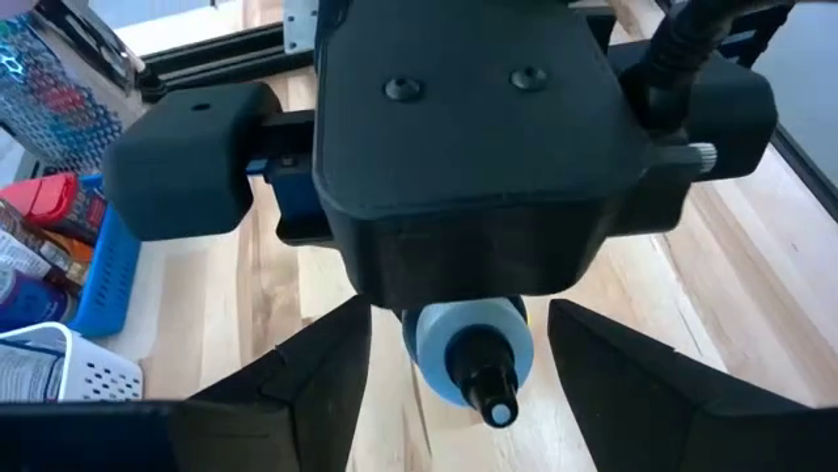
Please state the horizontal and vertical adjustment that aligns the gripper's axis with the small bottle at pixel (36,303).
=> 326mm to the left, then 110mm down
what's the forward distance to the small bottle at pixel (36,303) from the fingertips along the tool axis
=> 206mm
